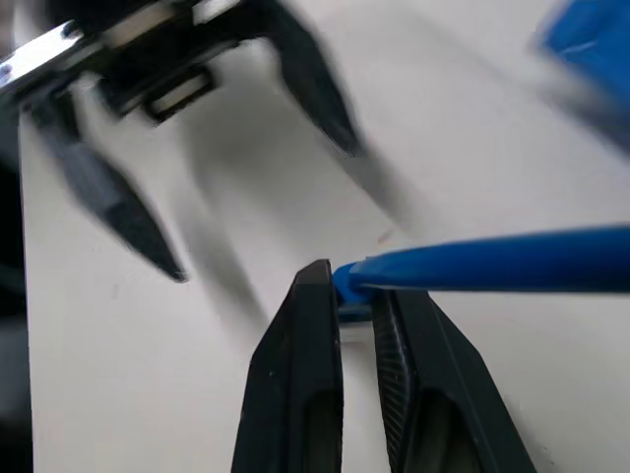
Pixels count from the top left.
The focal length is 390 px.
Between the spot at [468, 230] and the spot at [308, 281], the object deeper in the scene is the spot at [468, 230].
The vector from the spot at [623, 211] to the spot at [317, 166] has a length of 132 mm.
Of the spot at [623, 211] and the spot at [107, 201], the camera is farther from the spot at [623, 211].
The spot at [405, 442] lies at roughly 64 mm from the camera.
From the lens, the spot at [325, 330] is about 68 mm away.
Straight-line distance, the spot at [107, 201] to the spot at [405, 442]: 111 mm.
